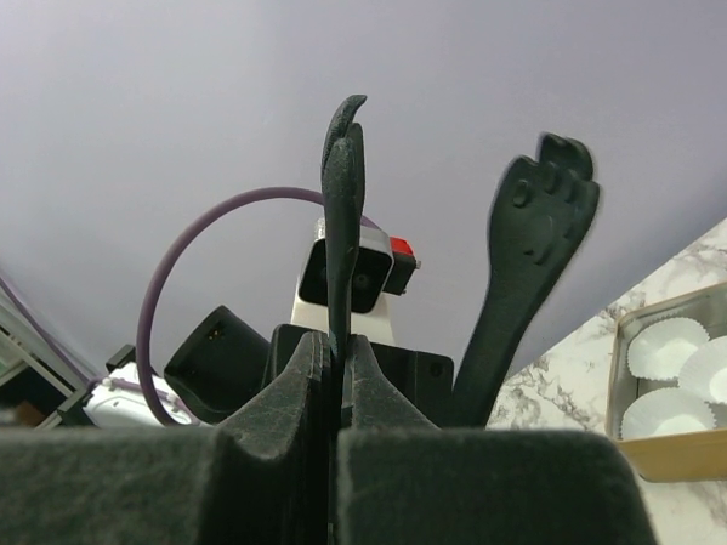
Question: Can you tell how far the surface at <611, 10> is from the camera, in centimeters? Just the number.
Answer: 61.6

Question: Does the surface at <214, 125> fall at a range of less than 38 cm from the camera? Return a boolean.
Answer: False

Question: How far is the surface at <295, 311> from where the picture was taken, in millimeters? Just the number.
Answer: 248

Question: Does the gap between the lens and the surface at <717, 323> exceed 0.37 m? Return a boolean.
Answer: True

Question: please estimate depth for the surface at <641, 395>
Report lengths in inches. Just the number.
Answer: 19.3

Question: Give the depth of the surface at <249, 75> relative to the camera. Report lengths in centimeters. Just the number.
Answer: 63.6

